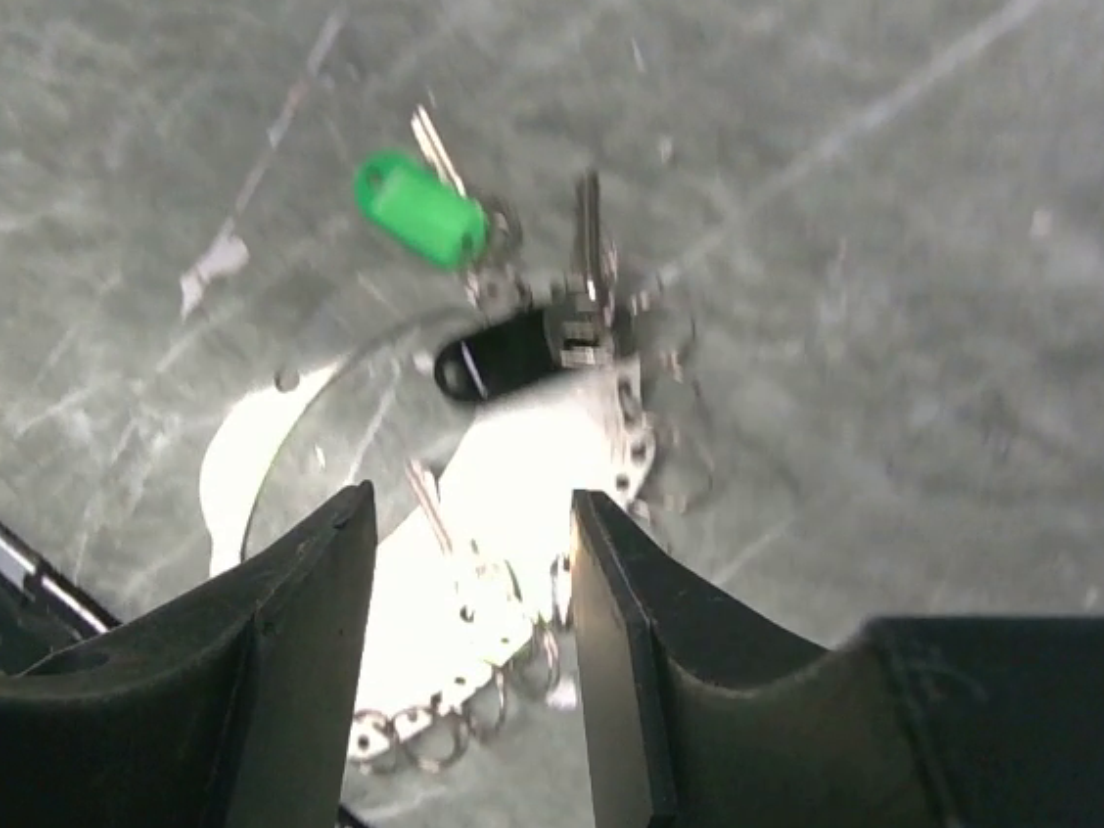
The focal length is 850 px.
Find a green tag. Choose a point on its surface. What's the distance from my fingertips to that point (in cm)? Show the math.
Where the fingertips would meet: at (473, 504), depth ≈ 14.9 cm
Green tag: at (414, 206), depth ≈ 25.9 cm
Ahead = object depth - fingertip depth = 25.9 - 14.9 = 11.0 cm
Right of the fingertips ≈ -2.2 cm
Down from the fingertips ≈ -7.7 cm
Distance = √(ahead² + right² + down²) = √(11.0² + (-2.2)² + (-7.7)²) = 13.6 cm
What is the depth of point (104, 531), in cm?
29.4
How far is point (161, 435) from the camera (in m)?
0.288
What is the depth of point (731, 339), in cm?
23.7
